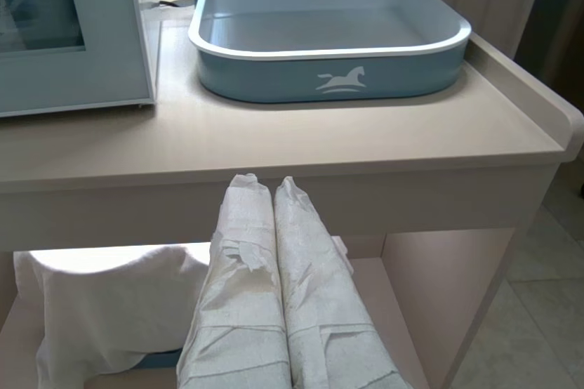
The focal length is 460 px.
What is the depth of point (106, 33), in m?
0.471
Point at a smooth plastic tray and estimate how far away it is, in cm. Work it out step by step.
Pixel: (327, 71)
Edge pixels: (193, 46), (470, 33)
Apparent size = sqrt((470 - 193)**2 + (46 - 33)**2) = 277 px
True size ~ 32.0 cm
Distance from the camera = focal length * true size / apparent size = 460 * 32.0 / 277 = 53.1 cm
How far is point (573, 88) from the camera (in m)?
2.074
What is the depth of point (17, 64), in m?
0.482
